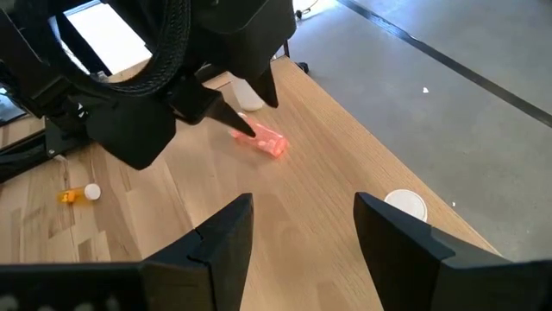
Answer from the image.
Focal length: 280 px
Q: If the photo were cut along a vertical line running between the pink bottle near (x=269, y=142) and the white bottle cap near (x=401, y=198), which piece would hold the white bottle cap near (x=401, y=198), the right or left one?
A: right
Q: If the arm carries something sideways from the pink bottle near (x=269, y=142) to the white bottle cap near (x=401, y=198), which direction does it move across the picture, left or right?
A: right
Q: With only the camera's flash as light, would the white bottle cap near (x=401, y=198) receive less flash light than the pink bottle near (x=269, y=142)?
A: no
